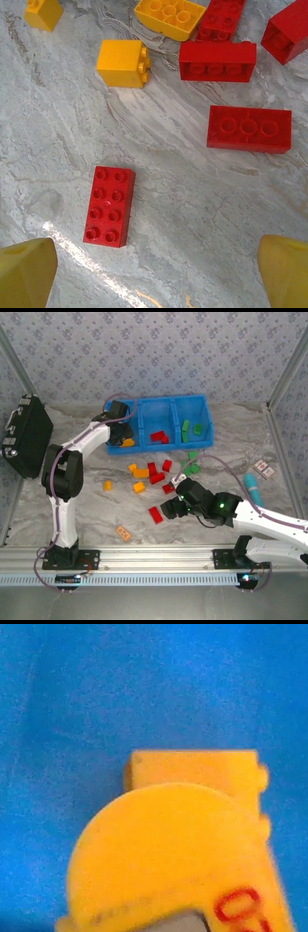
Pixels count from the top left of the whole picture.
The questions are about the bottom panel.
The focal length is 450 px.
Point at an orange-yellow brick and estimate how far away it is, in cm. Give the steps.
Pixel: (193, 767)
Endpoints: (135, 751), (259, 794)
Apparent size = sqrt((259 - 135)^2 + (794 - 751)^2) = 131 px
Physical size ≈ 3.9 cm
Depth = focal length * physical size / apparent size = 450 * 3.9 / 131 = 13.4 cm
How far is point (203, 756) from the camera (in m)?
0.133
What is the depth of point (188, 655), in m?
0.165
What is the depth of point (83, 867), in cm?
8.4
